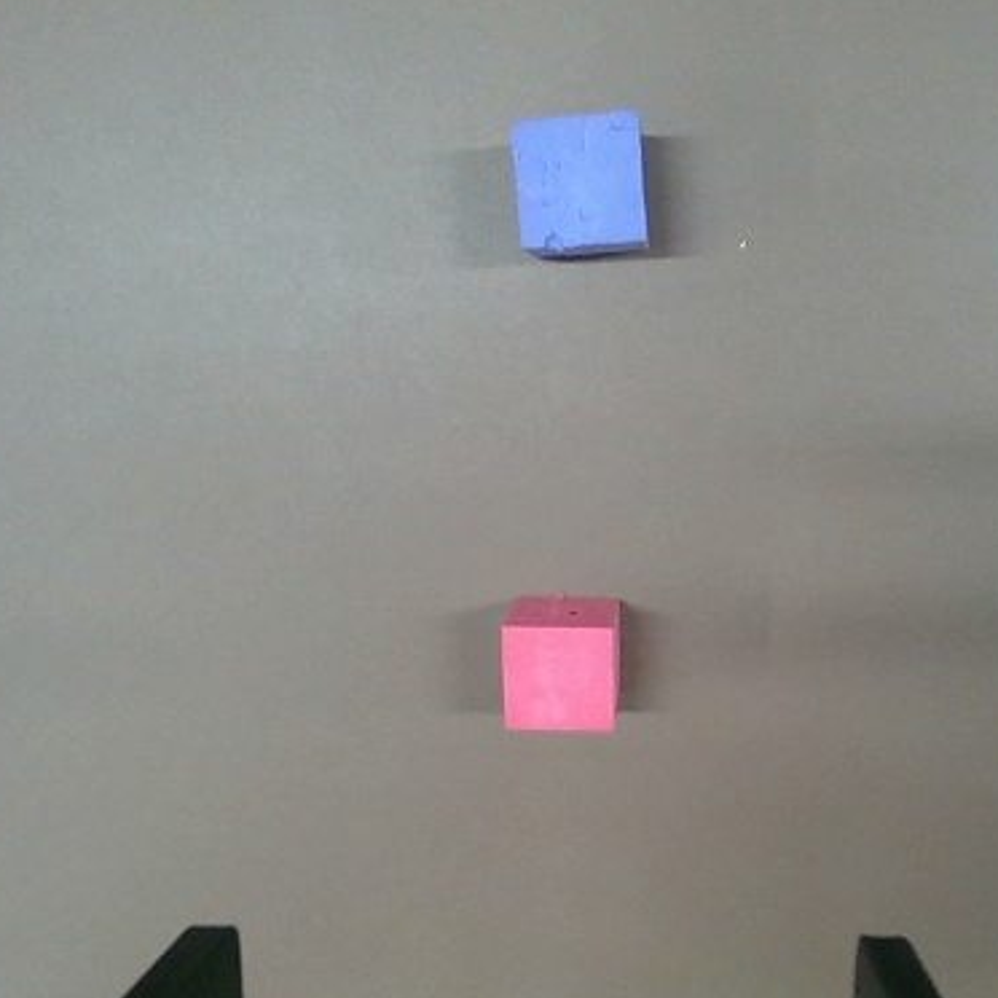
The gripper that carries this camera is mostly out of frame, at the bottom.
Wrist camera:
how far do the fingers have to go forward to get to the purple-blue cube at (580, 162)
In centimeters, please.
34.8cm
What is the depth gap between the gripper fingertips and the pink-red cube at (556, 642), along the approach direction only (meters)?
0.389m
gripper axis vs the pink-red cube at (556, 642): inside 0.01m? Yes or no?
No
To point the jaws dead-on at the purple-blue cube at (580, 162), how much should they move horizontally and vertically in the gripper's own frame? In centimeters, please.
Left: 0.6cm, then up: 24.1cm
